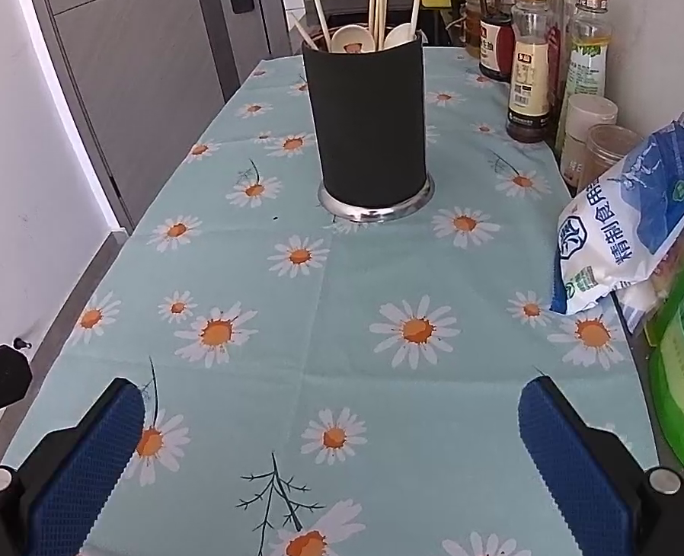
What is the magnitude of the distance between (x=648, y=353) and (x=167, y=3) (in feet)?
5.121

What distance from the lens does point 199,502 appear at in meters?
0.261

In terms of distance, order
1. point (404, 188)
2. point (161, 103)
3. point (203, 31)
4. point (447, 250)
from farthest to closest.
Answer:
point (161, 103)
point (203, 31)
point (404, 188)
point (447, 250)

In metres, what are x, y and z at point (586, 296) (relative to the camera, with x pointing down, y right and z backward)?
(0.016, 0.189, -0.327)

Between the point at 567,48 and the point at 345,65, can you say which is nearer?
the point at 345,65

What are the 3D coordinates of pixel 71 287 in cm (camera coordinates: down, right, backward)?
(5.0, -111.1, -170.4)

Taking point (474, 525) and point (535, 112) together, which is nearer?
point (474, 525)

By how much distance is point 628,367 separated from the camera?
289mm

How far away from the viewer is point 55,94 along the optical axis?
4.866 feet

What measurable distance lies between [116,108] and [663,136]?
5.731ft

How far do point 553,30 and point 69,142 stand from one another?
71.46 inches

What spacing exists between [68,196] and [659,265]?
194.5 centimetres

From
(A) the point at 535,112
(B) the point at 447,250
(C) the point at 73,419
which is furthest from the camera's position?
(A) the point at 535,112

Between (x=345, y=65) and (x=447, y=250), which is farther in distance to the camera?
(x=447, y=250)

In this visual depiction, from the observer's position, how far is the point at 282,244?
43.7 centimetres

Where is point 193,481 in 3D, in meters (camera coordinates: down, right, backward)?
(0.133, -0.095, -0.273)

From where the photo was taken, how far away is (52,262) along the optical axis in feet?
5.193

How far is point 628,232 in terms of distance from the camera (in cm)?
31.2

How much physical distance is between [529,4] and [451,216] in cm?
25.9

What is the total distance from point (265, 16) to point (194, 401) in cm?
131.7

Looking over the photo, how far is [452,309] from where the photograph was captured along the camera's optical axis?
355mm

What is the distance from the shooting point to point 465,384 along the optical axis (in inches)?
12.02

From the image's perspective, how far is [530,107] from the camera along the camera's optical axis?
49.4cm
